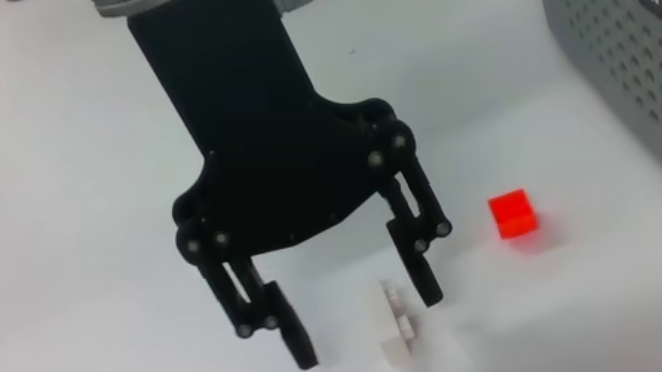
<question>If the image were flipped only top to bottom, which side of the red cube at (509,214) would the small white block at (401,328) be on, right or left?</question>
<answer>left</answer>
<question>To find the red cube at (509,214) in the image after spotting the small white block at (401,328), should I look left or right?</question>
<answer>right</answer>
